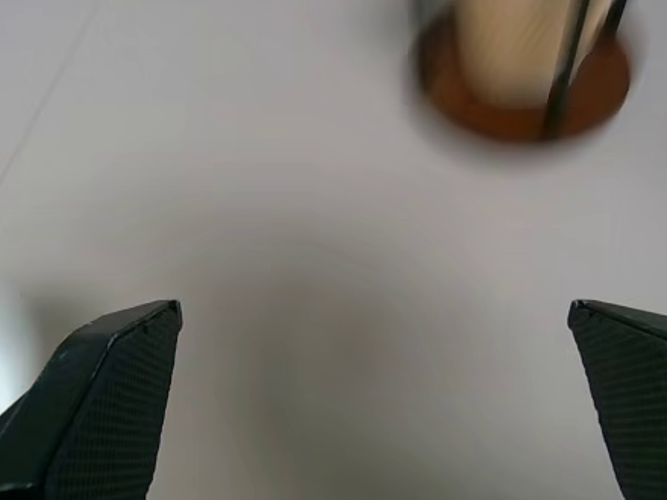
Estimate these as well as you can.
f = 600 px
estimated depth of point (135, 412) ... 8.0 cm
estimated depth of point (118, 444) ... 7.2 cm
estimated depth of point (129, 394) ... 7.7 cm
estimated depth of point (655, 379) ... 7.8 cm
estimated depth of point (47, 431) ... 6.0 cm
